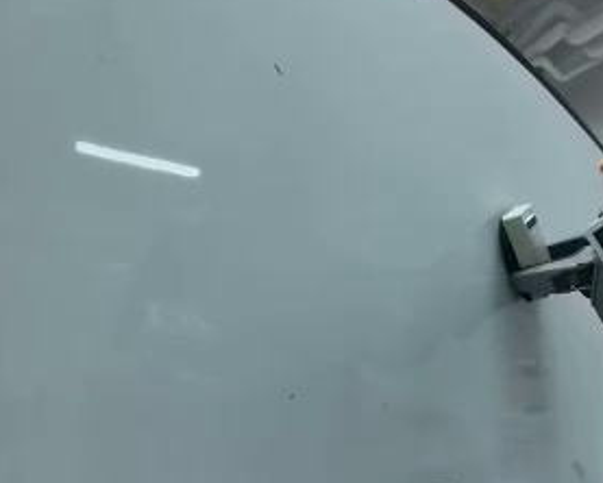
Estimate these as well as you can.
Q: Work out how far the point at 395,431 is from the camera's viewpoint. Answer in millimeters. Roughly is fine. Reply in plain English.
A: The distance from the camera to the point at 395,431 is 238 millimeters.
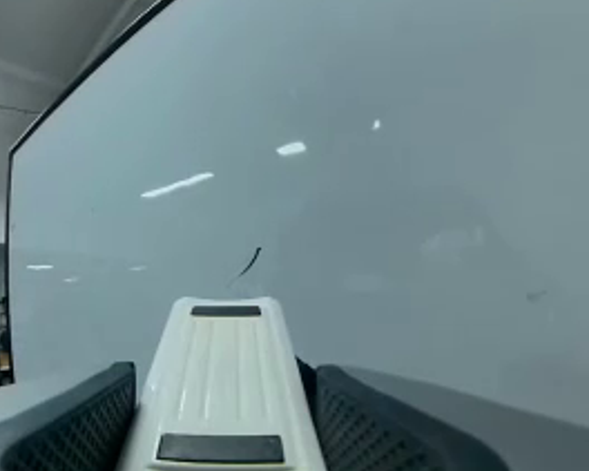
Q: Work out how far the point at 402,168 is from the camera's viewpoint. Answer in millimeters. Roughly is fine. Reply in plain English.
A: The distance from the camera to the point at 402,168 is 251 millimeters.
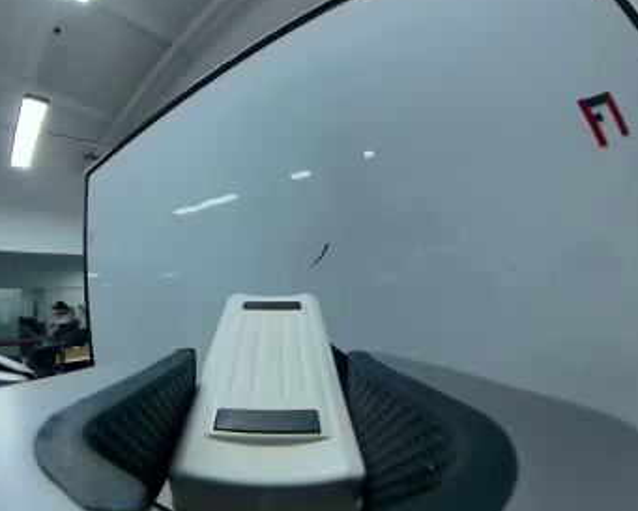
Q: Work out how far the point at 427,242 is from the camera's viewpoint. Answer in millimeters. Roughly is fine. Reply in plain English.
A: The distance from the camera to the point at 427,242 is 316 millimeters.
